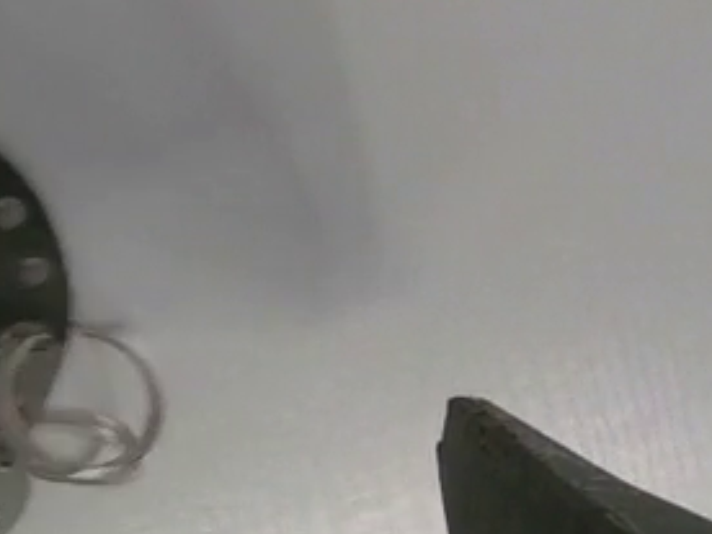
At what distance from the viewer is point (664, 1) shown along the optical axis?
0.162 m

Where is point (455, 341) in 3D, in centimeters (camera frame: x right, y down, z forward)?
(1.4, 1.1, 16.9)

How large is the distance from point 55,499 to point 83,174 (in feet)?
0.160

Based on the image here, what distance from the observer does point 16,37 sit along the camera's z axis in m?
0.134

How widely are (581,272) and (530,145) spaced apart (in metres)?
0.022

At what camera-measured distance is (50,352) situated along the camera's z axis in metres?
0.148

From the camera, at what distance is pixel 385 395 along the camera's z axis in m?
0.168

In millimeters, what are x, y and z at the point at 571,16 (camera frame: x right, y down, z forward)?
(28, -34, 158)

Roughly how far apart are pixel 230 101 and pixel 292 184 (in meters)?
0.015

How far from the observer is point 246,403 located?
16.1cm

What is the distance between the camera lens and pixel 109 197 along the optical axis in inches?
5.68

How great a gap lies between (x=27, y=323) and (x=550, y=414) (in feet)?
0.271

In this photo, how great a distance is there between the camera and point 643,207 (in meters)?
0.172

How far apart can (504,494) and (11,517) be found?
71mm

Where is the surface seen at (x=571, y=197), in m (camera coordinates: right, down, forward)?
(0.030, -0.010, 0.168)

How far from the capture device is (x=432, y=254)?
0.163 metres

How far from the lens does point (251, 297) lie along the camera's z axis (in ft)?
0.512

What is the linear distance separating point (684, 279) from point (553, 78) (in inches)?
1.58
